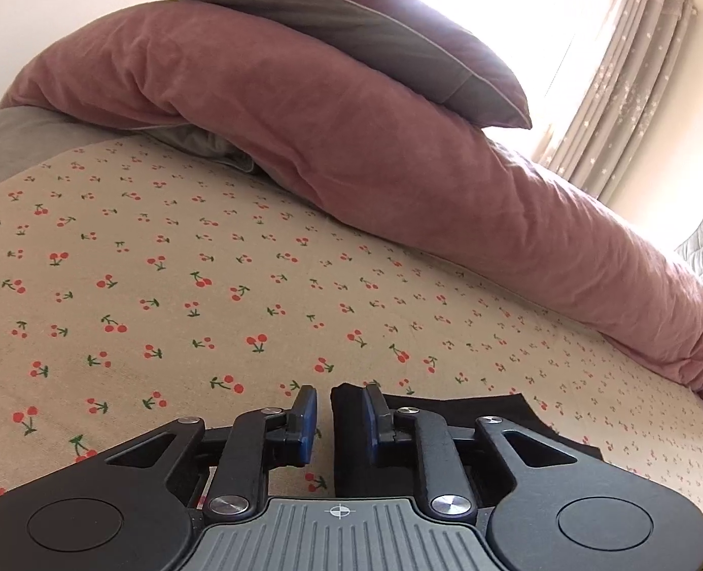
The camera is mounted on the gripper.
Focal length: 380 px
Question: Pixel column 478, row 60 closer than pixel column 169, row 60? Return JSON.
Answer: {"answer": false}

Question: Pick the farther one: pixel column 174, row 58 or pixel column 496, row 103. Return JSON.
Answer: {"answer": "pixel column 496, row 103"}

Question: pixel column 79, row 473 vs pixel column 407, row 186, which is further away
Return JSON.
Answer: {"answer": "pixel column 407, row 186"}

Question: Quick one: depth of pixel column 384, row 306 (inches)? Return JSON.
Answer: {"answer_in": 13.1}

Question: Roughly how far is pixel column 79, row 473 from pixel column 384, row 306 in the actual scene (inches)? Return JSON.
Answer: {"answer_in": 11.4}

